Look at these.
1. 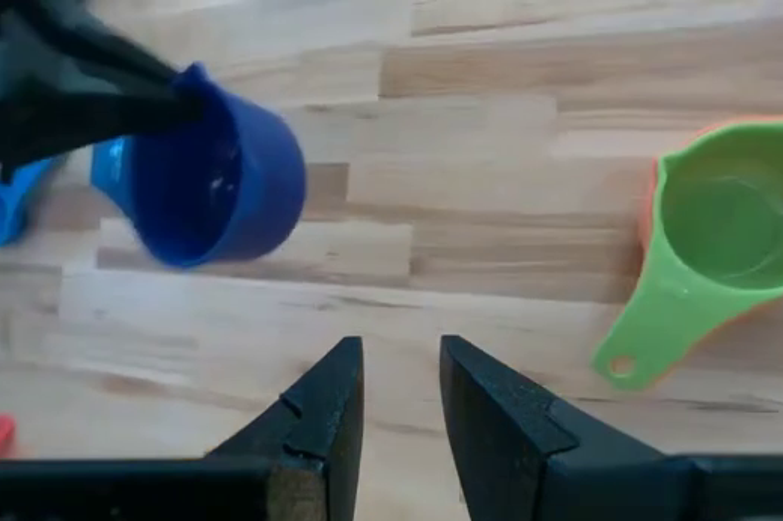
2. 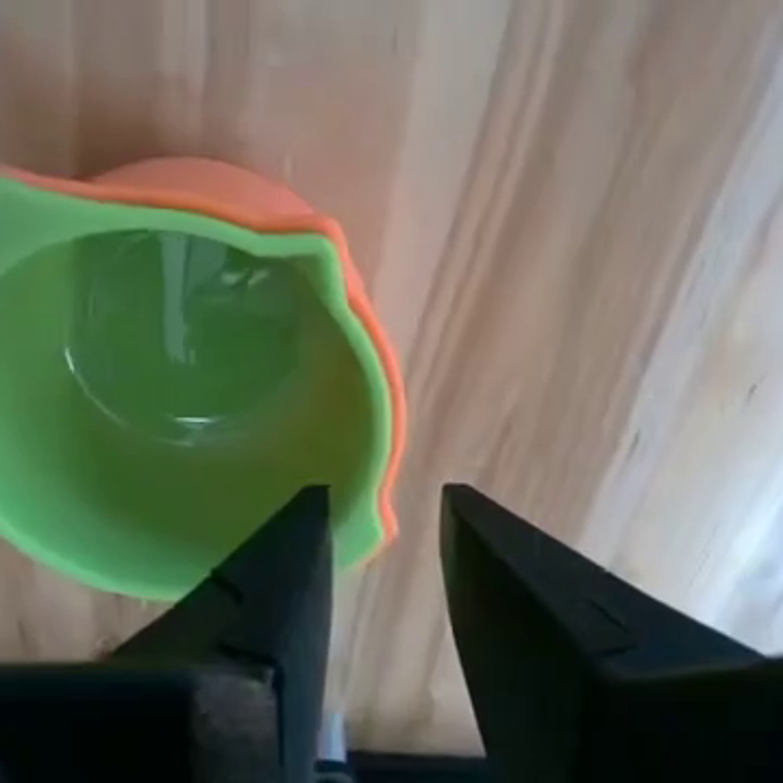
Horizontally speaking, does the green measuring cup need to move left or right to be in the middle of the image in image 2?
Right.

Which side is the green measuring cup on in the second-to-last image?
Right.

